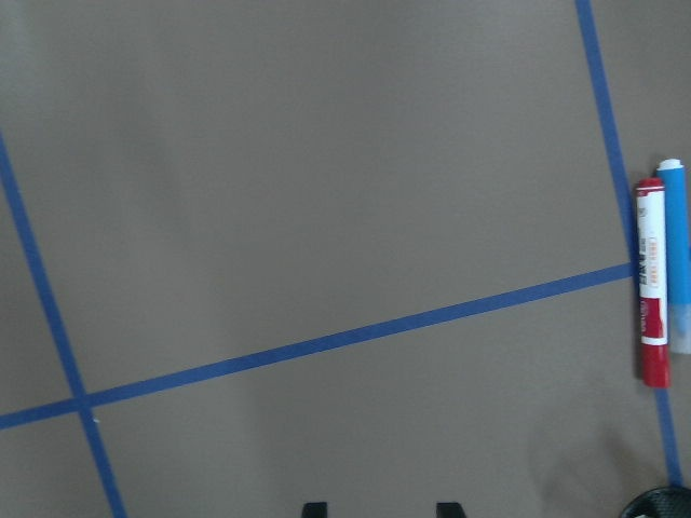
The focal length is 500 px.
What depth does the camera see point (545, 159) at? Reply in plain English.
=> Roughly 352 millimeters from the viewpoint.
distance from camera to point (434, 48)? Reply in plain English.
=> Somewhere near 343 millimeters.
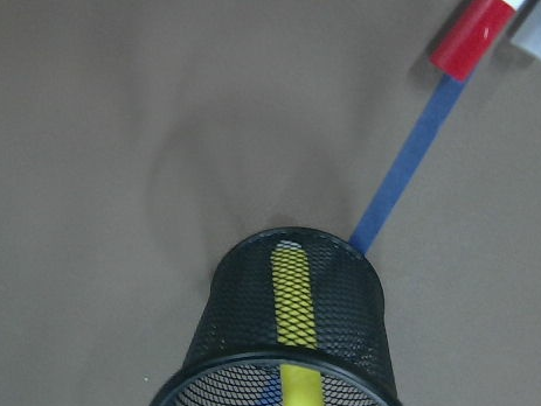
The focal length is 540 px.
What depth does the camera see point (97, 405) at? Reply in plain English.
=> Roughly 297 millimeters from the viewpoint.
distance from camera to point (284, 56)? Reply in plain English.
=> Somewhere near 221 millimeters.
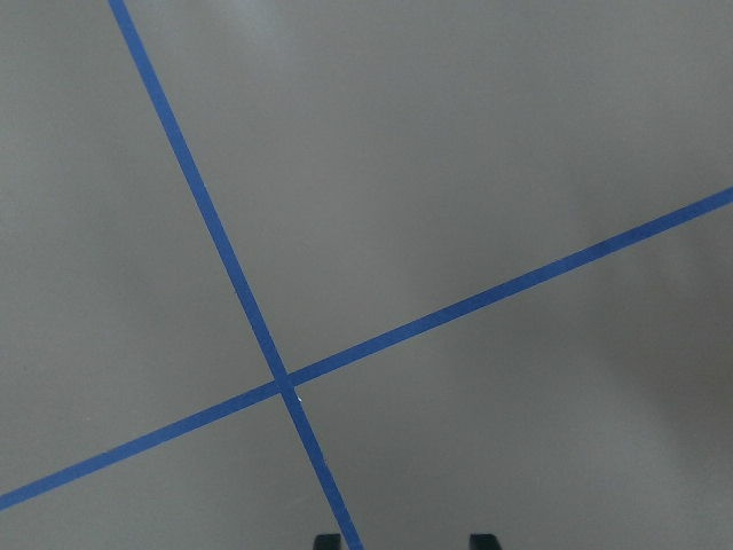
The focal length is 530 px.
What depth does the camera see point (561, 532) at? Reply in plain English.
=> Roughly 388 millimeters from the viewpoint.
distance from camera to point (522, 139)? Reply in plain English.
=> Somewhere near 371 millimeters.
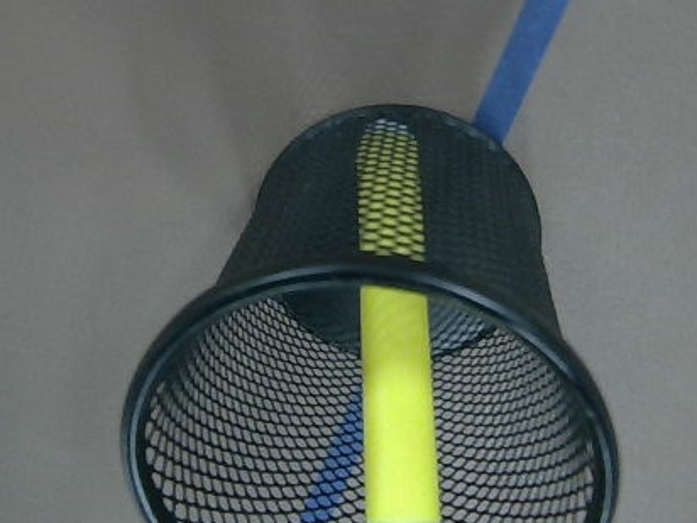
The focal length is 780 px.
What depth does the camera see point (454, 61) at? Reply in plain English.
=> Roughly 201 millimeters from the viewpoint.
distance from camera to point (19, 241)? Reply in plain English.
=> Somewhere near 242 millimeters.
